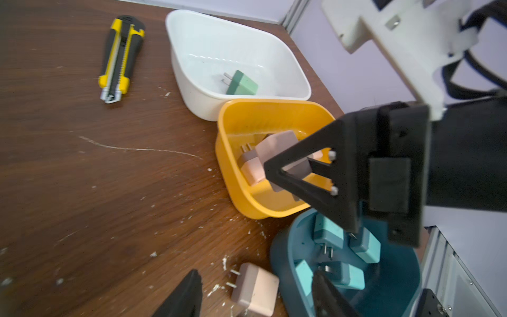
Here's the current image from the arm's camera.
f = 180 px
Is the fingertip distance to the teal plug at pixel 242,85 shorter than 200 mm? (yes/no)
Answer: no
Is the fingertip distance to the teal bin at pixel 391,291 shorter than 200 mm? (yes/no)
Answer: no
